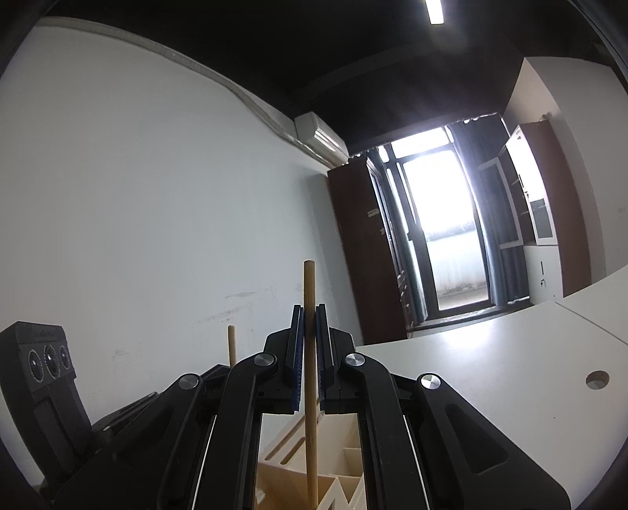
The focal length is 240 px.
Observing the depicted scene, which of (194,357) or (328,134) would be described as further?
(328,134)

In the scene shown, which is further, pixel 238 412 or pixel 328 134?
pixel 328 134

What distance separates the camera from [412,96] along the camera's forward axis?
2139 mm

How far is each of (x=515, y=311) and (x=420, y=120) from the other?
8.398 feet

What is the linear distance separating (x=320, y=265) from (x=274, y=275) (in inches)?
21.97

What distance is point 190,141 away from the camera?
93.3cm

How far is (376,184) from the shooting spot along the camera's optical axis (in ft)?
7.328

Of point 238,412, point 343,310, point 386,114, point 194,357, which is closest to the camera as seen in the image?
point 238,412

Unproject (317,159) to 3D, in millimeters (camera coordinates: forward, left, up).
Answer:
(2251, -34, 965)

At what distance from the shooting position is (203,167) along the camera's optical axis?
3.250 feet

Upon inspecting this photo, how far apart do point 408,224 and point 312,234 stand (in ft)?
5.784

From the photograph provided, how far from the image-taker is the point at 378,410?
0.214ft

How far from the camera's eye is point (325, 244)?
1967mm

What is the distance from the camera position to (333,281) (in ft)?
6.392

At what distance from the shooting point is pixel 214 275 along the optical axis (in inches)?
37.30

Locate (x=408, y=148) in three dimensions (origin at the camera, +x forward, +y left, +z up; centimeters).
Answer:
(294.4, -130.6, 152.3)

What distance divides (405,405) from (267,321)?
3.784 feet
